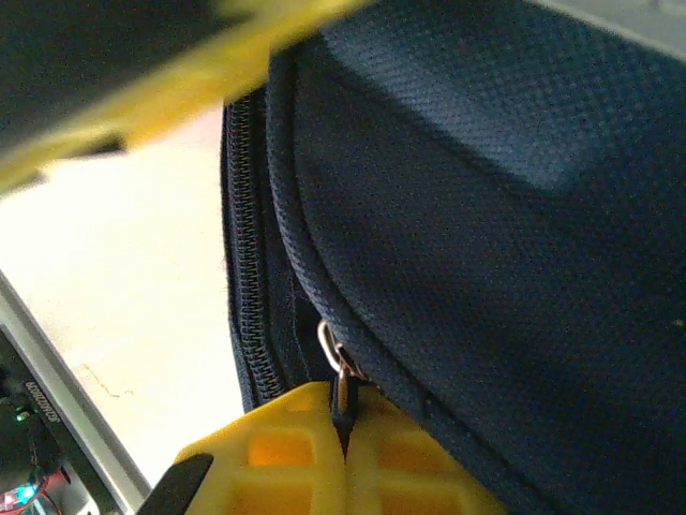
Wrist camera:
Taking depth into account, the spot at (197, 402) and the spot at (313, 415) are 15.6 centimeters apart.
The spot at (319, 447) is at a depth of 6.8 centimeters.
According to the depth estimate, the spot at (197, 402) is 21.1 centimeters from the camera.
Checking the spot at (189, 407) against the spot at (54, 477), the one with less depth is the spot at (189, 407).
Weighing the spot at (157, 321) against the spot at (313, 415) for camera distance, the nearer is the spot at (313, 415).
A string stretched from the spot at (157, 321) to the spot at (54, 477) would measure 21.1 centimeters.
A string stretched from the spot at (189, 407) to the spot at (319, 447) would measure 17.2 centimeters.
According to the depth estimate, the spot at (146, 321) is 22.9 centimeters from the camera.
